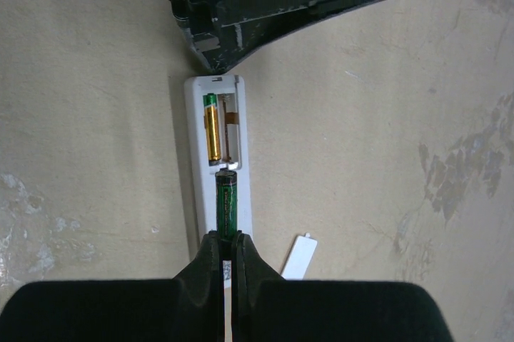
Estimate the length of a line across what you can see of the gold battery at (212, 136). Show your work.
Real size: about 4.3 cm
Endpoints: (210, 94), (214, 163)
Apparent size = sqrt((214 - 210)^2 + (163 - 94)^2) = 69 px
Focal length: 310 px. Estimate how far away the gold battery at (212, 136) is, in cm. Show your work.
Depth = focal length * real size / apparent size = 310 * 4.3 / 69 = 19.3 cm
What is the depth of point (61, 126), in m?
0.18
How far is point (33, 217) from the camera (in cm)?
18.4
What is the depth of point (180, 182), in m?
0.22
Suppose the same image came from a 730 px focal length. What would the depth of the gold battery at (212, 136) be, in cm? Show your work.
Depth = focal length * real size / apparent size = 730 * 4.3 / 69 = 45.5 cm
